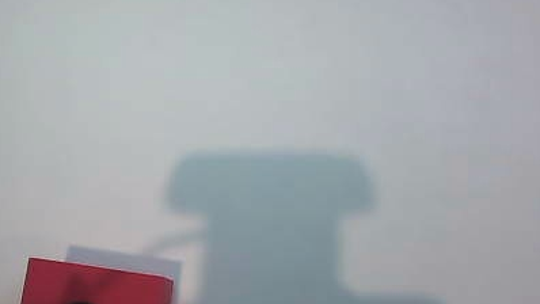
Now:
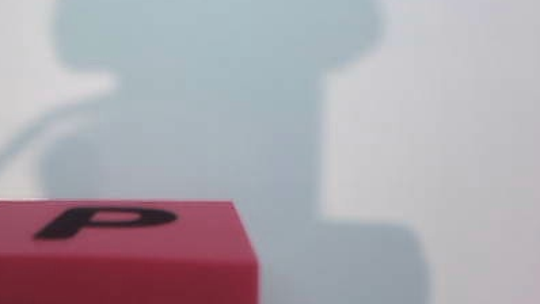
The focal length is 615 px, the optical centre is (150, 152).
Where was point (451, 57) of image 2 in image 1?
[280, 127]
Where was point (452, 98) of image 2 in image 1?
[282, 149]
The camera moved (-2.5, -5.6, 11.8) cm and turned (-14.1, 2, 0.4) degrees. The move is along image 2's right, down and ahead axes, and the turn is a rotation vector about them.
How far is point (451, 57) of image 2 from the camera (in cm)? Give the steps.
Match in image 1: (280, 127)
Lens distortion: small
Corrected for the turn = (280, 127) rotated by (14.1, -2, -0.4) degrees = (262, -29)
Parallax in x = 262 − 451 = -189 px
Pixels from centre = 262 − 150 = 112 px
Depth = (focal length × move right − pixels from centre × move ahead) / parallax = (615 × (-2.5) − 112 × 11.8) / (-189) = (-1537.5 − 1321.6) / (-189) = -2859.1 / (-189) = 15.1 cm
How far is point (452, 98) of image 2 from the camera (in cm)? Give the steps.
Match in image 1: (282, 149)
Lens distortion: small
Corrected for the turn = (282, 149) rotated by (14.1, -2, -0.4) degrees = (263, -6)
Parallax in x = 263 − 452 = -189 px
Pixels from centre = 263 − 150 = 113 px
Depth = (focal length × move right − pixels from centre × move ahead) / parallax = (615 × (-2.5) − 113 × 11.8) / (-189) = (-1537.5 − 1333.4) / (-189) = -2870.9 / (-189) = 15.2 cm
